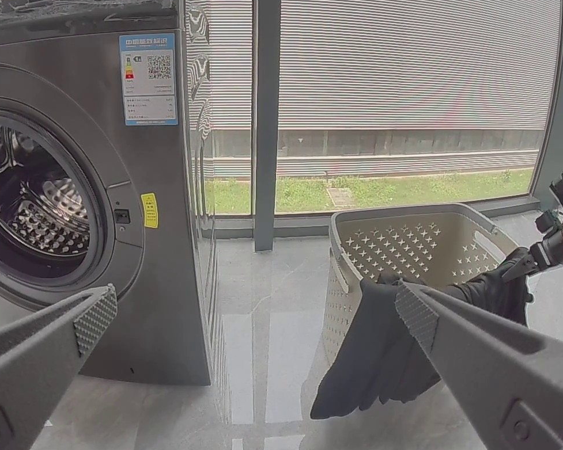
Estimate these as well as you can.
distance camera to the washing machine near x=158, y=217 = 40 cm
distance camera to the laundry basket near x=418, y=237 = 75 cm
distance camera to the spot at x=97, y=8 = 23 cm
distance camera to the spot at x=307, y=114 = 102 cm
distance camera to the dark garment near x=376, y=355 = 49 cm
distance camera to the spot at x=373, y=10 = 83 cm
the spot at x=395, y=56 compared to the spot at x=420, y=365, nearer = the spot at x=420, y=365
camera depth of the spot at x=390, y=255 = 77 cm
